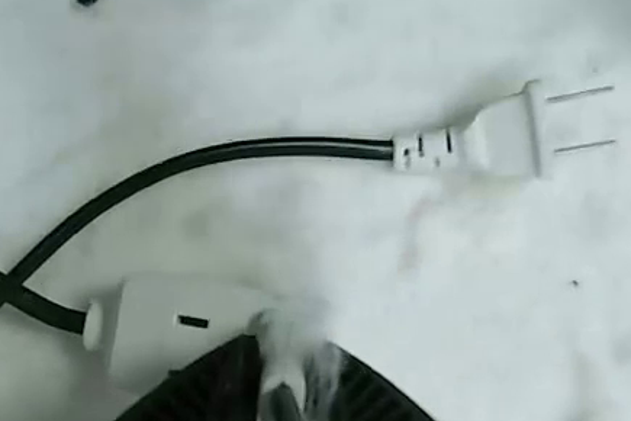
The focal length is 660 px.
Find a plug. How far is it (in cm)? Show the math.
Pixel: (515, 135)
Endpoints: (504, 97), (504, 176)
Span in the image = 176 − 97 = 79 px
True span ≈ 1.8 cm
Distance = focal length × true span / span in the image = 660 × 1.8 / 79 = 15.0 cm
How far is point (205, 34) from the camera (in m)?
0.167
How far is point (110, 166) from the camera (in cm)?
16.1
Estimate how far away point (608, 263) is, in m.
0.156
